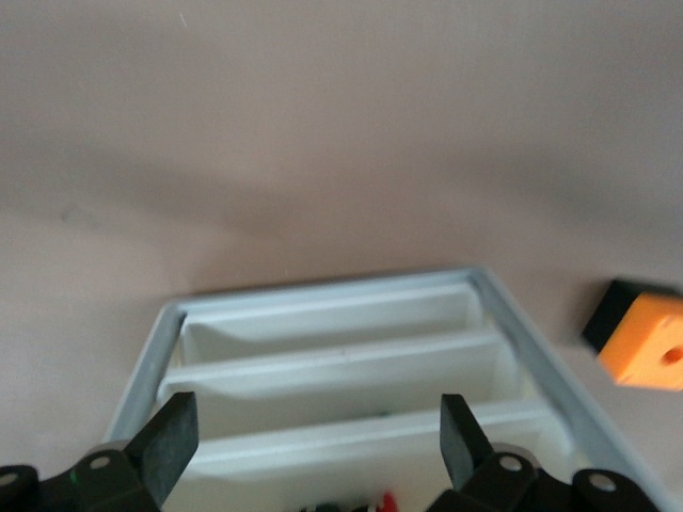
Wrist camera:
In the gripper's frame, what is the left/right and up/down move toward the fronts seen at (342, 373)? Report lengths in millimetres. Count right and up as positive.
(8, -34)

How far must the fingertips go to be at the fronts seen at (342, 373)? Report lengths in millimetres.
143

